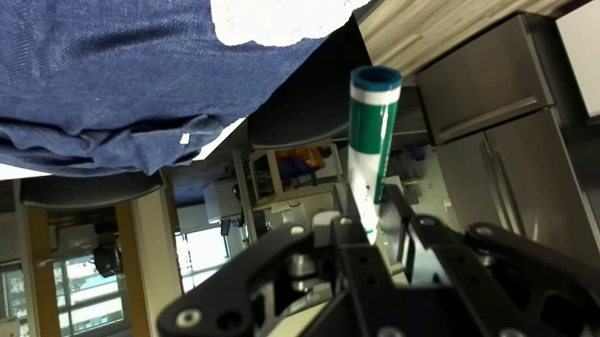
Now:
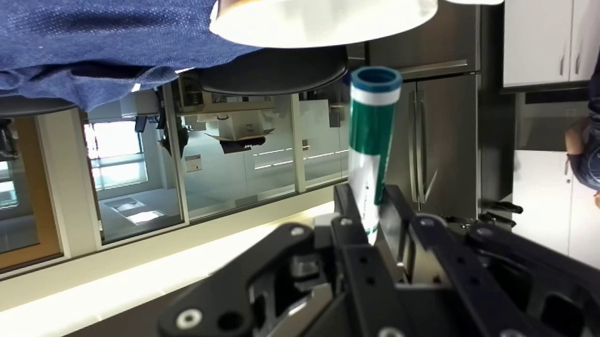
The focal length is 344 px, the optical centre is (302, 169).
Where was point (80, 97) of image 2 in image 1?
[142, 159]
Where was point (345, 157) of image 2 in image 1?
hidden
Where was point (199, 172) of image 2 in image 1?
hidden
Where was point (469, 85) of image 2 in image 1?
[546, 121]
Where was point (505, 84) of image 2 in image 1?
[591, 113]
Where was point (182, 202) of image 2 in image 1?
hidden
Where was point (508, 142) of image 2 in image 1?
out of view
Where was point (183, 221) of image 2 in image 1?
hidden
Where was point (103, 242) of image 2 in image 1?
out of view
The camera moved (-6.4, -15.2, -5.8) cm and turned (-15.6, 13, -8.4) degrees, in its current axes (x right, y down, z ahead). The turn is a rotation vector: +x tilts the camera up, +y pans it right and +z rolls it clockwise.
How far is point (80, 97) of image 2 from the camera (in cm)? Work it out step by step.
Match in image 1: (142, 159)
Lens distortion: small
Corrected for the turn = (142, 159) rotated by (15.6, -13, 8.4) degrees = (31, 17)
Shift in y = 17 - 97 = -80 px
Pixels from centre = 17 - 169 = -152 px
Depth = (focal length * move down - pixels from centre * move ahead) / shift = (344 * (-15.2) - (-152) * (-5.8)) / (-80) = (-5228.8 - 881.6) / (-80) = -6110.4 / (-80) = 76.4 cm
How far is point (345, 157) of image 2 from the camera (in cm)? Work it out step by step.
Match in image 1: hidden, so can't triangulate
Depth ≈ 638.9 cm
